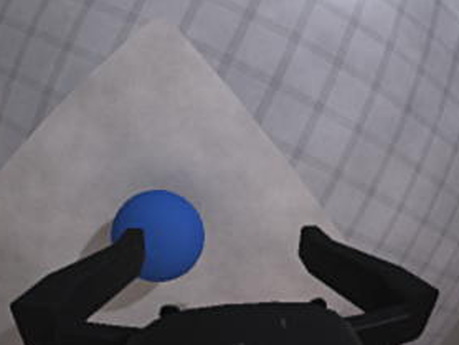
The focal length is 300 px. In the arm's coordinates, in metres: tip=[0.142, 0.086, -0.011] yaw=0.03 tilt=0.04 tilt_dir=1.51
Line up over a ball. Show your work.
Ball: pixel (162, 231)
Spot straight below the gripper: (216, 199)
Offset right in the image ≈ -0.029 m
Offset up in the image ≈ -0.001 m
Image right, in the arm's axes = (cos(yaw), sin(yaw)) = (cos(0.03), sin(0.03)) = (1.000, 0.030)
Image up, in the arm's axes = (-sin(yaw), cos(yaw)) = (-0.030, 1.000)
Move = offset right × image right + offset up × image up = -0.029 × (1.000, 0.030) + (-0.001) × (-0.030, 1.000) = (-0.029, -0.002) m
Goal = tip + move = (0.142, 0.086) + (-0.029, -0.002) = (0.113, 0.084) m
Length of the move = √((-0.029)² + (-0.002)²) = 0.029 m
Already lined up (within 0.02 m)? 0.029 ≥ 0.02, so no
